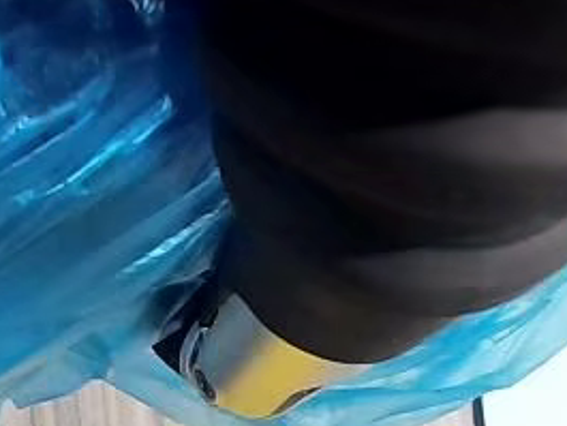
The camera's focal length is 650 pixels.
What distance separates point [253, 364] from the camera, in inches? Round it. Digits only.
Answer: 3
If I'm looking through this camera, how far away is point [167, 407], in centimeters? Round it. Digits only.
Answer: 11
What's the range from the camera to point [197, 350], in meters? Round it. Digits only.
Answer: 0.09
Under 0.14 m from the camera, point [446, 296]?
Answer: yes
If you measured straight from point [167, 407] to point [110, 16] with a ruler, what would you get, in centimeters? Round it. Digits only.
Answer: 7
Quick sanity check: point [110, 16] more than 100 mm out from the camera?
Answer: no
